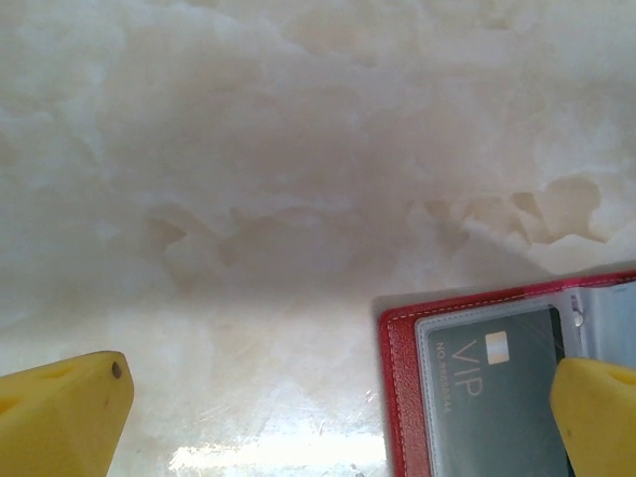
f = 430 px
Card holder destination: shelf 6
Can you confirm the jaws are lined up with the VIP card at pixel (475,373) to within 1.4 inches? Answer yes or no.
no

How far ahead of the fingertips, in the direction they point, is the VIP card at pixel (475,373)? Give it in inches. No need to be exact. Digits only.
2

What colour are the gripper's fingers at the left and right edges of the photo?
The gripper's fingers are yellow.

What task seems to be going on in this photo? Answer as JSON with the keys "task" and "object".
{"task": "reaching toward or handling an object on a surface", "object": "card holder"}

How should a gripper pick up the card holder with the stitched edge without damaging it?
Grip it gently by its stitched edge, taking care not to bend the card or tear the clear sleeve.

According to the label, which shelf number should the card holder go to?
The card holder should go to shelf 6.

